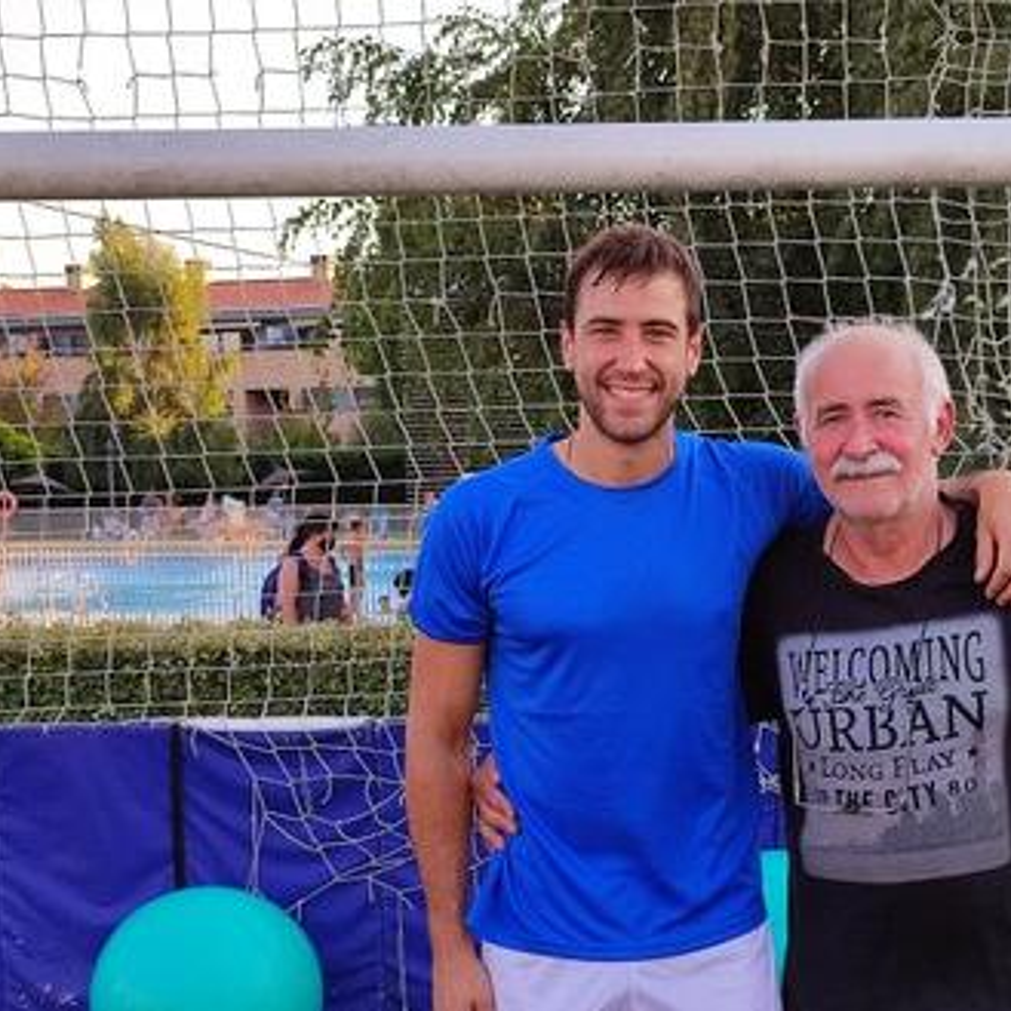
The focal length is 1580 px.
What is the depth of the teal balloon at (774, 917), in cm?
405.5
